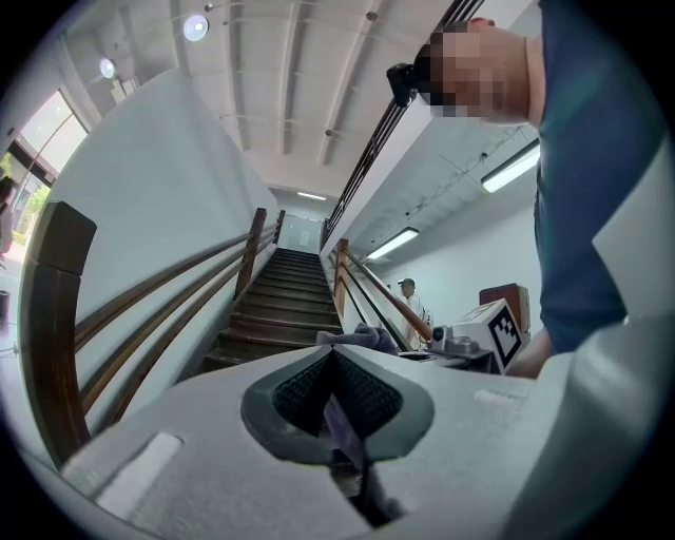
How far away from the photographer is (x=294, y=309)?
176.3 cm

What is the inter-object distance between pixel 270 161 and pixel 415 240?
16.945 ft

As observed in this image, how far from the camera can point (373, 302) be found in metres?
1.295

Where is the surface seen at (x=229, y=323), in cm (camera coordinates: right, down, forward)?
(-104.5, 51.8, 133.6)

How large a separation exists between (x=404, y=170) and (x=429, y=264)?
1527mm

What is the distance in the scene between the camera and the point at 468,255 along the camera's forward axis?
5.110 feet

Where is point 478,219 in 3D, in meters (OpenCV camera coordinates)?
(1.665, -0.594, 1.459)

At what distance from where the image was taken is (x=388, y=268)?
3.253 metres

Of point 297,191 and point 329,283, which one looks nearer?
point 329,283

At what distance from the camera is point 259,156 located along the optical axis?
4.450m

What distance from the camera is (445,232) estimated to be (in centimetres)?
193.9

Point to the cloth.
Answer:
(358, 339)

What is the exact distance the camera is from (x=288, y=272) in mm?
2786

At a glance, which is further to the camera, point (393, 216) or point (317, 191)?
point (317, 191)

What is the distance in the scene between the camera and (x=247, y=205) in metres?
1.745

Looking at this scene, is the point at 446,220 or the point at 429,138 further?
the point at 446,220

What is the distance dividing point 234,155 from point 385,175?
1.347 meters

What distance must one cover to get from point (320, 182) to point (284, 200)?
1.976 metres

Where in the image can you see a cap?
[408,281]
